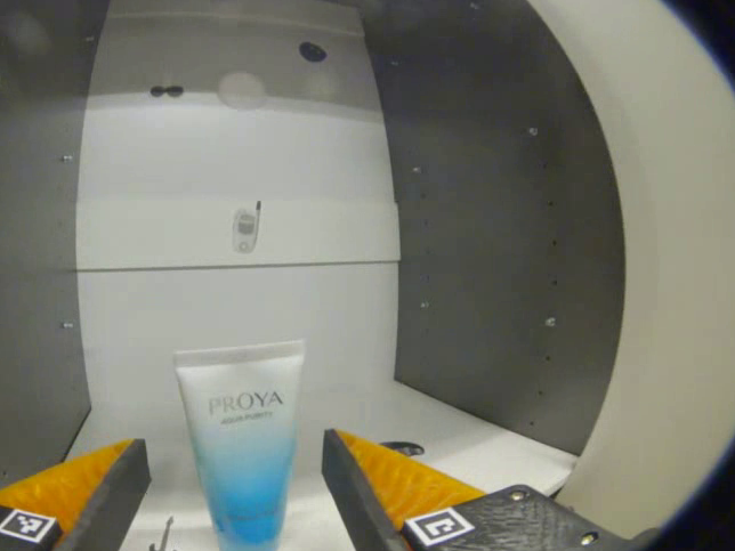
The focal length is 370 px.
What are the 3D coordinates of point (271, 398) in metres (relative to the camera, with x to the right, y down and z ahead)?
(-0.032, 0.050, 0.121)

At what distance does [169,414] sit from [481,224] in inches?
14.56

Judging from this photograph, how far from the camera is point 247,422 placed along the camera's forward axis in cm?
11.5

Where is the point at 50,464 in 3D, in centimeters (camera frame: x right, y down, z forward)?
(-19.5, 15.6, 14.5)

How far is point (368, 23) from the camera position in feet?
1.408

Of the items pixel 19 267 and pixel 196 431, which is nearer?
pixel 196 431

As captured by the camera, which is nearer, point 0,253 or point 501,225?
point 0,253

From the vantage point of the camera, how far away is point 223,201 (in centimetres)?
34.4

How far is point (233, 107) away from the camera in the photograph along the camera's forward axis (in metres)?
0.351

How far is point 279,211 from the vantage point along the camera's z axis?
37.3cm

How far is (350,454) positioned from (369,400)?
0.896 feet

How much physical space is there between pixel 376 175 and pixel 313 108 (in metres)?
0.119

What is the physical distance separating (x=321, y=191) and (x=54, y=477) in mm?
382

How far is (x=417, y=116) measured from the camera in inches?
15.26

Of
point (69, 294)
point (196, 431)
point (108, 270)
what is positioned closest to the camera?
point (196, 431)

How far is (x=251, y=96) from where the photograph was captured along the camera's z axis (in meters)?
0.362

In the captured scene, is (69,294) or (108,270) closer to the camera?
(69,294)

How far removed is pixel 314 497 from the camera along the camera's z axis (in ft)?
0.647

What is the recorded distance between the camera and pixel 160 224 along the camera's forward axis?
31.1 centimetres

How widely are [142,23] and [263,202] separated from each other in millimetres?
327

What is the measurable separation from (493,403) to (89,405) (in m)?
0.400

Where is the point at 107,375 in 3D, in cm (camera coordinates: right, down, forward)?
(-25.1, 12.2, 28.5)

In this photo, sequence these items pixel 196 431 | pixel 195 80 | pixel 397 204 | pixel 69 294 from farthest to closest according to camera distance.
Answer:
pixel 397 204, pixel 195 80, pixel 69 294, pixel 196 431
